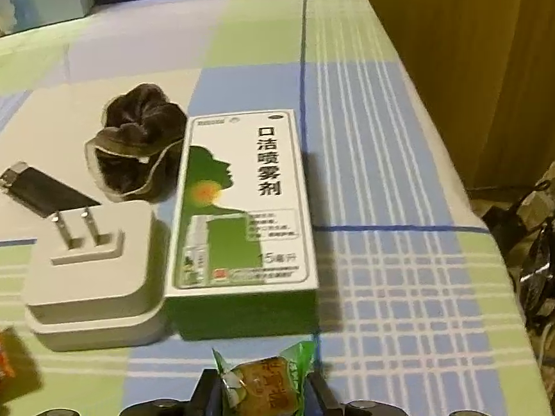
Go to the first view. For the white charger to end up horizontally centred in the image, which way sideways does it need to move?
right
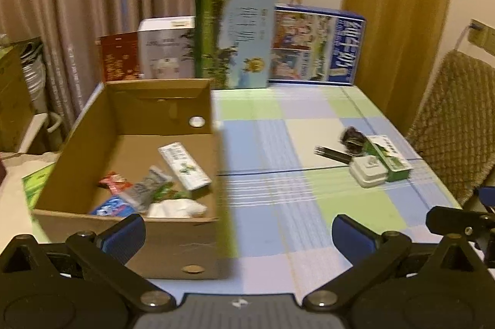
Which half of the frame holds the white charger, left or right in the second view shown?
right
